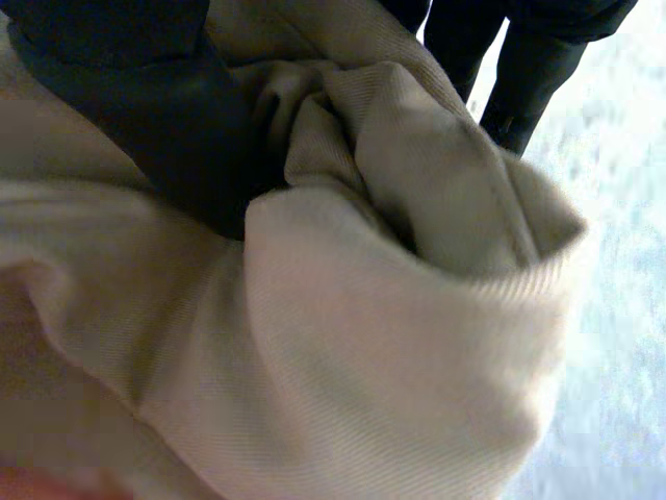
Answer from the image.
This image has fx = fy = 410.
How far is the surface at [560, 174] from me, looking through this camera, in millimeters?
about 502 millimeters
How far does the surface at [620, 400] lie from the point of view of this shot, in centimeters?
about 47.5 centimeters
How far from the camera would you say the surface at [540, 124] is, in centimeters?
about 50.9 centimeters
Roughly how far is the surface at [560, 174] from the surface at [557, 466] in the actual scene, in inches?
about 13.4 inches
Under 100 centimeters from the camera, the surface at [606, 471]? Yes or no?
yes
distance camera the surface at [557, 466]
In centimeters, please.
about 46.1 centimeters
